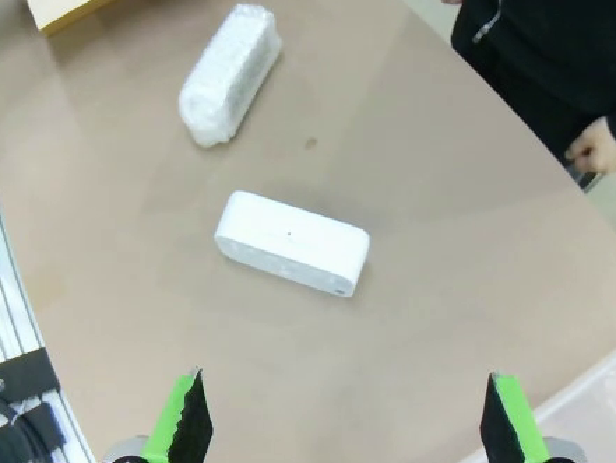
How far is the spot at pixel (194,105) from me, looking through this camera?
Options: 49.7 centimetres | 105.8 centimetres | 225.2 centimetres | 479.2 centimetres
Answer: 49.7 centimetres
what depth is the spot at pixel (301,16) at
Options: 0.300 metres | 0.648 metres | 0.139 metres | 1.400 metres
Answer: 0.648 metres
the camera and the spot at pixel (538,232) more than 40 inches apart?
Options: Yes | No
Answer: No
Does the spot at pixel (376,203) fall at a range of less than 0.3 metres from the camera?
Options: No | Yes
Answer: No
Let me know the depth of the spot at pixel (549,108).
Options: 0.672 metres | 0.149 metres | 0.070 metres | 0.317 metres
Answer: 0.672 metres
